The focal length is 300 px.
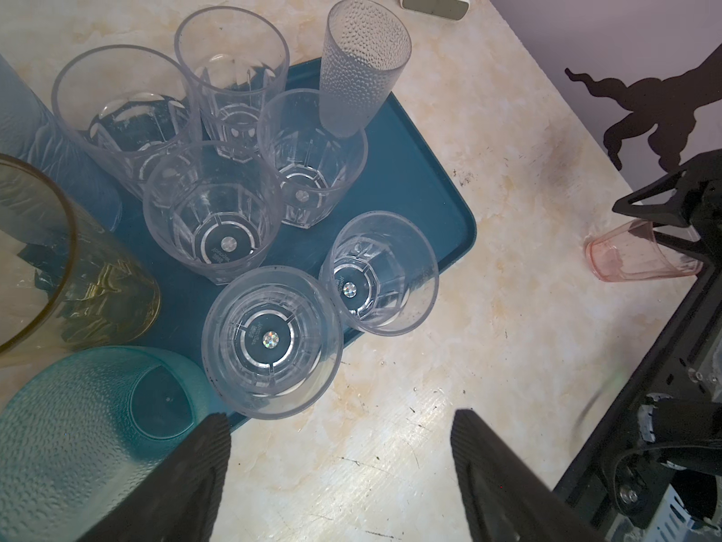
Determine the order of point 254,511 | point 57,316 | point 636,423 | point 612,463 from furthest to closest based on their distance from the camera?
point 636,423, point 612,463, point 254,511, point 57,316

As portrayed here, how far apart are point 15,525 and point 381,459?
232 mm

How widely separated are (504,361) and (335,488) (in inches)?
8.24

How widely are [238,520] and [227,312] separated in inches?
6.09

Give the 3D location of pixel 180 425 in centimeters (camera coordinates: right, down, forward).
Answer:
(-13.8, 11.0, 22.3)

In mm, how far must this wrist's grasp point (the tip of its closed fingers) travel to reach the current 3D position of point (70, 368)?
127

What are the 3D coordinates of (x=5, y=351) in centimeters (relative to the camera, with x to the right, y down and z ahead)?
(-12.8, 2.7, 9.9)

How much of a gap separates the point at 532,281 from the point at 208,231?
36.6 cm

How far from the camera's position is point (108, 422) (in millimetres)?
190

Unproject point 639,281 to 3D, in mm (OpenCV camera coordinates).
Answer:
(376, 13, 446)

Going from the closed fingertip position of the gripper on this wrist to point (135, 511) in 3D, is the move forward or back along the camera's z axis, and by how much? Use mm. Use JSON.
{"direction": "back", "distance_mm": 38}

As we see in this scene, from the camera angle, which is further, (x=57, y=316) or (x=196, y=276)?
(x=196, y=276)

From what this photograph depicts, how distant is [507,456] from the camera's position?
7.7 centimetres

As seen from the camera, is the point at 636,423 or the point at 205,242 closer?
the point at 205,242

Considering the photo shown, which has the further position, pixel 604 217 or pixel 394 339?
pixel 604 217

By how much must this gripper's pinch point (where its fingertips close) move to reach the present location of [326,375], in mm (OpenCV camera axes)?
(-14, 13, 91)

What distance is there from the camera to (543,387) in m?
0.351

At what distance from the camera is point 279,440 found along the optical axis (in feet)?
0.819

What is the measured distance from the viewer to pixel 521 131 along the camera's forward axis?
0.447 meters

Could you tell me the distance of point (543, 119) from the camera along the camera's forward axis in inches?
18.53

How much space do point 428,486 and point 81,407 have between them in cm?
27.1

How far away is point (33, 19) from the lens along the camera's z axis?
25.7 cm

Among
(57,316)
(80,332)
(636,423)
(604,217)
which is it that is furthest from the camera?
(604,217)

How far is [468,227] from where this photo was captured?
1.195ft

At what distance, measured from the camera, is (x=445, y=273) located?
346 millimetres

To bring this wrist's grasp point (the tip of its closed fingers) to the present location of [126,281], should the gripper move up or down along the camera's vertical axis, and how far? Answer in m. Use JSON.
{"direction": "up", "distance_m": 0.041}

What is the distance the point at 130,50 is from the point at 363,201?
8.77 inches
